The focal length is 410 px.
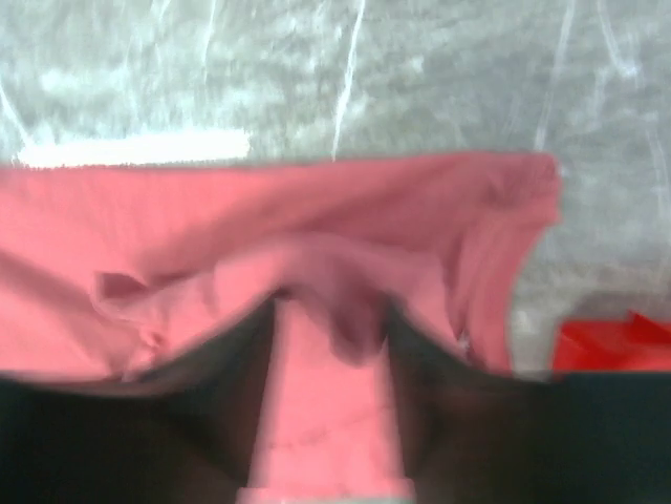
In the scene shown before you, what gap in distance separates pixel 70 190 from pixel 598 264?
0.322 meters

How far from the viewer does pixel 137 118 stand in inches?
8.86

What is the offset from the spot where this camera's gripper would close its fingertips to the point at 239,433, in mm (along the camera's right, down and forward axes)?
(-16, 19, -65)

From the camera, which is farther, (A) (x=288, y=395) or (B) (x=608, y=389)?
(A) (x=288, y=395)

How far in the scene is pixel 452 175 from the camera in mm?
238

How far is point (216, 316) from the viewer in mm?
245

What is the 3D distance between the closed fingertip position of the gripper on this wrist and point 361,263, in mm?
92

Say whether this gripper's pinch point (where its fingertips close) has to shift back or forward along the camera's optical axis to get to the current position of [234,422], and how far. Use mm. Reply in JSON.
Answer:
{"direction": "back", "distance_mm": 69}

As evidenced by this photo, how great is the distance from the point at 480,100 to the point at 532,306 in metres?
0.134

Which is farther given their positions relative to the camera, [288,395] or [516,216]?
[288,395]

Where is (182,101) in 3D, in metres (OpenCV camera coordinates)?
(-0.088, -0.081, 0.224)

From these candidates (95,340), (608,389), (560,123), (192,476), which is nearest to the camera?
(608,389)

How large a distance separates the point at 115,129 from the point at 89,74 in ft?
0.099

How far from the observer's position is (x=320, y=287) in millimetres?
240

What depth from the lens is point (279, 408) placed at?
274 mm

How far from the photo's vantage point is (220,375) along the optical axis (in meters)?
0.076

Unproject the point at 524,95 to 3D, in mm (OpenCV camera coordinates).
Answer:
(102, -87, 230)

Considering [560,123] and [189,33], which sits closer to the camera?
[189,33]

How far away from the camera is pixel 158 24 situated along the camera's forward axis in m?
0.213

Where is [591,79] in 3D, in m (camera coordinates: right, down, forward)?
(0.139, -0.096, 0.229)

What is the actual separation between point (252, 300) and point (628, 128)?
9.53 inches

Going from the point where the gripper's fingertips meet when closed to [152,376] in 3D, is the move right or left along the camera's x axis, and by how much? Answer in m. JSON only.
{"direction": "left", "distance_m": 0.030}

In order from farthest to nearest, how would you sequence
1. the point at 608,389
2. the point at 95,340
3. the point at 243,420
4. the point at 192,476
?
1. the point at 95,340
2. the point at 243,420
3. the point at 192,476
4. the point at 608,389

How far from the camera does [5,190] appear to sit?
0.232 meters

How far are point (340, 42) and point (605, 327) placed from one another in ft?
0.777

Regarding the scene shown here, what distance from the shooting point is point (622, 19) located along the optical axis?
221 millimetres

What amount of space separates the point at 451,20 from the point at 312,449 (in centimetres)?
28.1
